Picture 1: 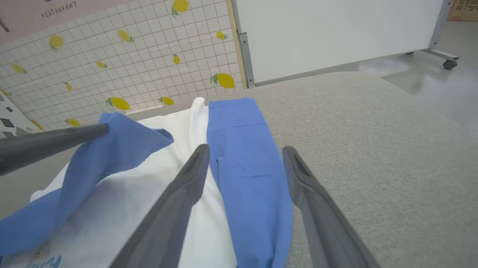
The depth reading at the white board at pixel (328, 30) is 97.8 centimeters.
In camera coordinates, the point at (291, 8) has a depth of 90.7 centimeters.
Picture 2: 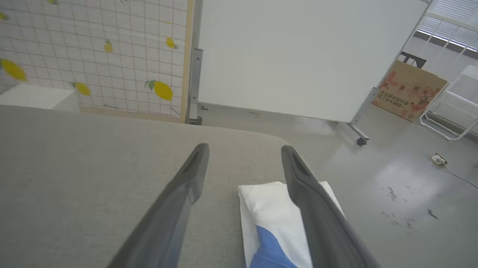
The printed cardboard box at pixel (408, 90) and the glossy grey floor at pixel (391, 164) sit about 135.6 centimeters from each other.
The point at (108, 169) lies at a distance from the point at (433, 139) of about 248.5 centimeters.
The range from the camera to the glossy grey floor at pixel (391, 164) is 111.8 centimeters.
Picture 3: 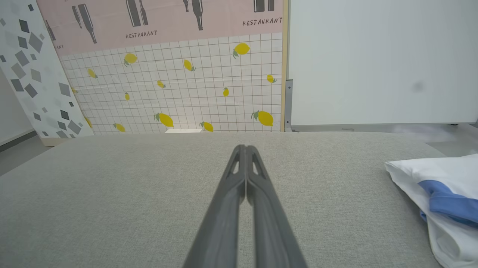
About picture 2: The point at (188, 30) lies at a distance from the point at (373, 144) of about 137.3 centimeters.
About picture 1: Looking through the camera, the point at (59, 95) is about 93.2 centimeters away.
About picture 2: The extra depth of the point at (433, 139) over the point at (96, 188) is 145.6 centimeters.
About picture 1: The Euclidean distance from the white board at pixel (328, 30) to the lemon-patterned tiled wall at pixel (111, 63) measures 110.8 centimeters.
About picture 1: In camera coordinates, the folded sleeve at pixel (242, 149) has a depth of 28.0 centimeters.
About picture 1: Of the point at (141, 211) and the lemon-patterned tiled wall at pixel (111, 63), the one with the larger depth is the lemon-patterned tiled wall at pixel (111, 63).
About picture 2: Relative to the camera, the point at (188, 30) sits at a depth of 70.7 centimeters.
